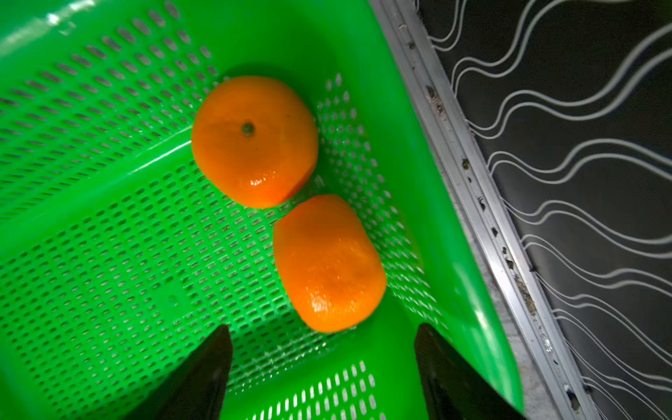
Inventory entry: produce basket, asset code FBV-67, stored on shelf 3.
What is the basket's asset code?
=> Asset code FBV-67
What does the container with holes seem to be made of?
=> It seems to be made of plastic.
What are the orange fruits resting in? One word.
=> Basket
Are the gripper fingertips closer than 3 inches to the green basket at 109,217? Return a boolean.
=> false
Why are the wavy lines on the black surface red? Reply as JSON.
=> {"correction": "The wavy lines are white or light grey, not red."}
